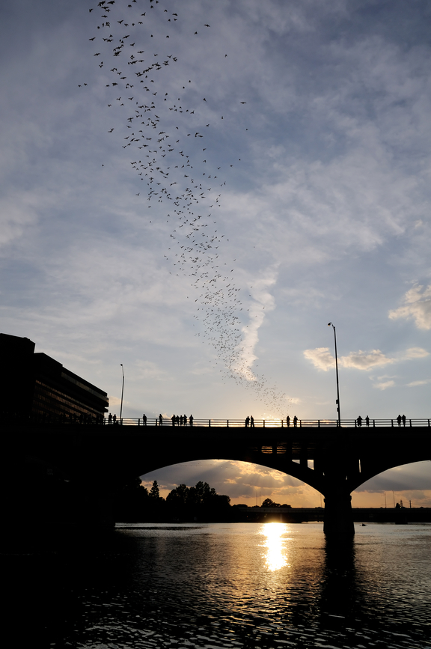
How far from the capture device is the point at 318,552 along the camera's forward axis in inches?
1934

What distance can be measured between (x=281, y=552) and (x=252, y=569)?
17019 mm

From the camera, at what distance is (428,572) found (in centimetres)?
3353

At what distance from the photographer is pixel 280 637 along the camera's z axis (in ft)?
53.6

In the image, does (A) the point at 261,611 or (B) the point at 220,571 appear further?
(B) the point at 220,571

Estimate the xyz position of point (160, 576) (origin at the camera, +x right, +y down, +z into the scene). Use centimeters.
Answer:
(-328, 1497, 3016)

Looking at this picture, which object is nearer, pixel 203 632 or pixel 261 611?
pixel 203 632

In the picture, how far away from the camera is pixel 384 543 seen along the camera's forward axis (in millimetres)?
67812

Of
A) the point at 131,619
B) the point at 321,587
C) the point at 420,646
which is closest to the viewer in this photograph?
the point at 420,646

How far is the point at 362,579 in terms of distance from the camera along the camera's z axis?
96.8 feet

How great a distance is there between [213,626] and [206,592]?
7.38 meters

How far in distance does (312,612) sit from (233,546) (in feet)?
132

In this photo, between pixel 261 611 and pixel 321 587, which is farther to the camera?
pixel 321 587

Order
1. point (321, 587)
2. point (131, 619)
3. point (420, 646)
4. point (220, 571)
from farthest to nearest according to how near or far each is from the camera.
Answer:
1. point (220, 571)
2. point (321, 587)
3. point (131, 619)
4. point (420, 646)

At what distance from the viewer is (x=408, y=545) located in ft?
209

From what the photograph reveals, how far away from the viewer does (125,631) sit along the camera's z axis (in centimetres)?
1672

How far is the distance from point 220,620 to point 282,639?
10.5 feet

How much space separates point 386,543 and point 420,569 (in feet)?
118

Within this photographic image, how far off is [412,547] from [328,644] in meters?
50.2

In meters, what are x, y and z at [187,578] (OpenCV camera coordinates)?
(-1.62, 14.69, 29.31)

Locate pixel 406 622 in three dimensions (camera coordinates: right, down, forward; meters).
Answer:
(7.04, 10.96, 18.64)

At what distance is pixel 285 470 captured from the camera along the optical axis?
72188mm

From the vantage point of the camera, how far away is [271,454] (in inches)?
2990
